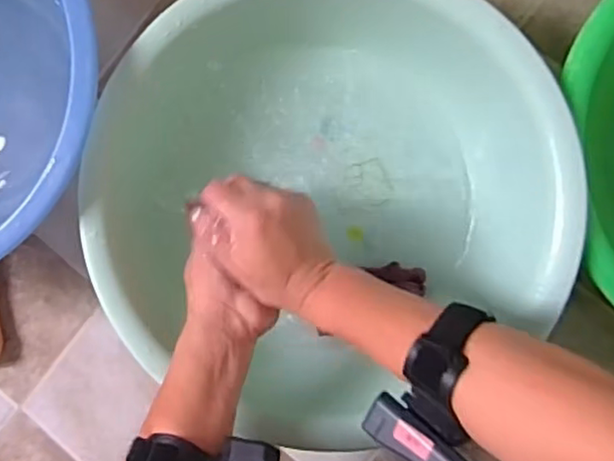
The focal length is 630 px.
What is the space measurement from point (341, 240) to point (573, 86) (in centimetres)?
23.7

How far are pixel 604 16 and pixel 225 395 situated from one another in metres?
0.400

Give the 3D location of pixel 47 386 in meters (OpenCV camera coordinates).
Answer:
(-0.269, 0.160, 0.628)

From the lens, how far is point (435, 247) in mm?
616

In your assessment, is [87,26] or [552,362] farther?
[87,26]

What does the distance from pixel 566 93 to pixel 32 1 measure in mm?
510

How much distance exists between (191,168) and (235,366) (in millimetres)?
202

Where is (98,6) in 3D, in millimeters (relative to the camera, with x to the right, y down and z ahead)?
(-213, -228, 598)

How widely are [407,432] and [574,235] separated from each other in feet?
0.663

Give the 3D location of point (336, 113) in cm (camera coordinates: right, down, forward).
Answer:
(2.6, -11.3, 60.4)

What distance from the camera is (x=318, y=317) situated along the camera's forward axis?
45.5cm

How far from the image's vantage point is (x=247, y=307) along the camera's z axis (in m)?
0.473

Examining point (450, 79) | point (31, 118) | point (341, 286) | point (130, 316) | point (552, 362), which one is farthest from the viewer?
point (31, 118)

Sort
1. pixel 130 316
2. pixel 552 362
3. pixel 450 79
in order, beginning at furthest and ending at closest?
pixel 450 79, pixel 130 316, pixel 552 362

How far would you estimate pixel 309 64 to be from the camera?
0.586 metres

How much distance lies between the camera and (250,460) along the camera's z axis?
1.320 feet

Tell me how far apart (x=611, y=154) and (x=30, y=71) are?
58.9 cm

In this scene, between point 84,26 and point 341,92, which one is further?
point 341,92

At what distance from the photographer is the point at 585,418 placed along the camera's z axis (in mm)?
349

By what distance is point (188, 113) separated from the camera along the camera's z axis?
56.2 centimetres

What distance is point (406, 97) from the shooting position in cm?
59.6

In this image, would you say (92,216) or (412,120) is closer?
(92,216)

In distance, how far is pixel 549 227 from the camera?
0.513 metres
